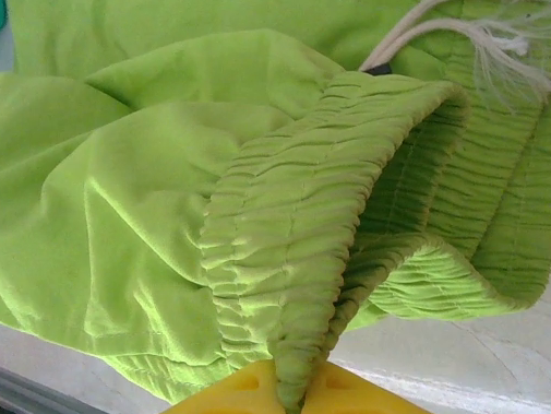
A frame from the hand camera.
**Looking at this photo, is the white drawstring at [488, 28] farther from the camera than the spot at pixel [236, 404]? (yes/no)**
Yes.

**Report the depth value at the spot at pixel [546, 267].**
About 7.2 inches.

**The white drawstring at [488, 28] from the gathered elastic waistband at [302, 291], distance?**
Somewhere around 6.8 inches.

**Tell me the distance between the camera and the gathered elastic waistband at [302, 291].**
Roughly 3.4 inches from the viewpoint.

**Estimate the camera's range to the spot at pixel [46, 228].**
The camera is 6.7 inches from the spot at pixel [46, 228].

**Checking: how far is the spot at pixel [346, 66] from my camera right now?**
Approximately 9.2 inches.

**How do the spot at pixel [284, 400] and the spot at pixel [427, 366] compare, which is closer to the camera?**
The spot at pixel [284, 400] is closer to the camera.

